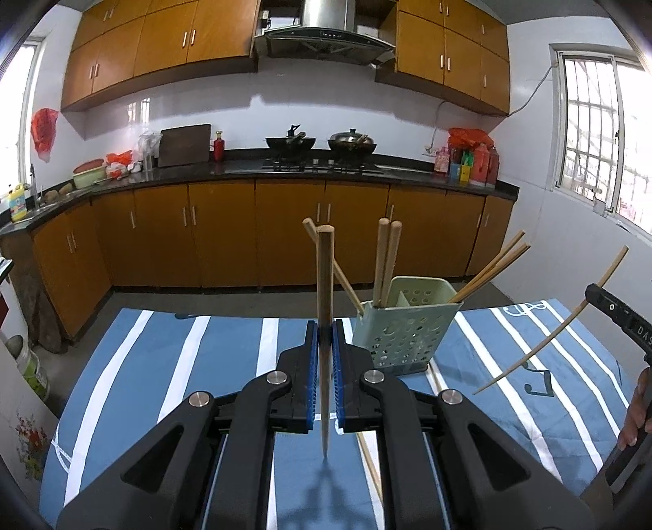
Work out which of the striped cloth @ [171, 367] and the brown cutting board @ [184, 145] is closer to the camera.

striped cloth

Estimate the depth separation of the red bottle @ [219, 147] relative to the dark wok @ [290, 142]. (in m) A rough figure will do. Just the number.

0.2

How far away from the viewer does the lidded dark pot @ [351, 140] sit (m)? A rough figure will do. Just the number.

1.4

